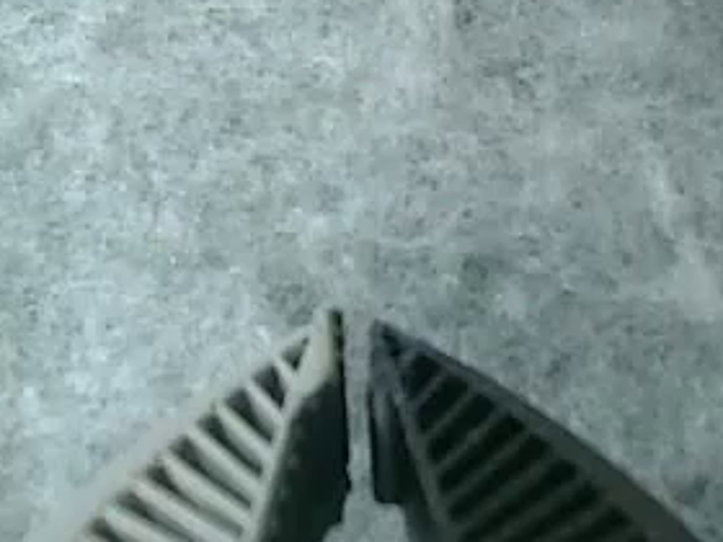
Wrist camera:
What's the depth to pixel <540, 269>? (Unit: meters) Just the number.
0.153
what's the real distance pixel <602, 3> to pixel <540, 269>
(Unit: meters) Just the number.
0.039
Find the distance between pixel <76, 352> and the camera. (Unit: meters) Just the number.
0.159
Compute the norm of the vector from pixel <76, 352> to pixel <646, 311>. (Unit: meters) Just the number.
0.076
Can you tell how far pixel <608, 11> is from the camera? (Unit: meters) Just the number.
0.158
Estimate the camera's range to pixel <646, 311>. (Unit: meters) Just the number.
0.151
